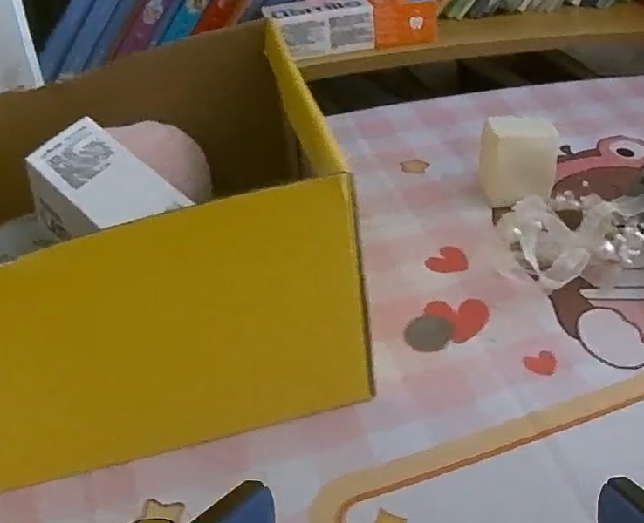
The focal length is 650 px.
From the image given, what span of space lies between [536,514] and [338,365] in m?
0.104

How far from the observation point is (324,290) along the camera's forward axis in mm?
250

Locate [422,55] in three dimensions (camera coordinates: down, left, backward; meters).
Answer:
(-0.182, -0.083, -0.547)

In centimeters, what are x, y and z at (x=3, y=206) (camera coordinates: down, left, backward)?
(-4.3, 22.3, -41.4)

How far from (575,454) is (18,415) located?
23.9 centimetres

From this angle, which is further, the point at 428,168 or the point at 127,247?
the point at 428,168

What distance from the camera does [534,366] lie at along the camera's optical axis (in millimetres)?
298

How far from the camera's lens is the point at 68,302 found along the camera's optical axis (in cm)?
22.6

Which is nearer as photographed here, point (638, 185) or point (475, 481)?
point (475, 481)

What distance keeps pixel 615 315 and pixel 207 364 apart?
209mm

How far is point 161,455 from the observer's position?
0.284 meters

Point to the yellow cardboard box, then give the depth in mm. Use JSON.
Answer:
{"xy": [106, 343], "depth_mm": 240}

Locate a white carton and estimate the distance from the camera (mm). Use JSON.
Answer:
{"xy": [97, 177], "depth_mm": 295}

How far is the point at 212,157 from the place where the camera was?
1.419ft

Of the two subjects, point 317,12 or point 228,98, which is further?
point 317,12

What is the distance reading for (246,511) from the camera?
0.117 m

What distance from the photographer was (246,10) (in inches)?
21.65

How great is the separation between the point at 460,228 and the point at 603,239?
0.298 ft

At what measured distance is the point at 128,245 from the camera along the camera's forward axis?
0.219 metres
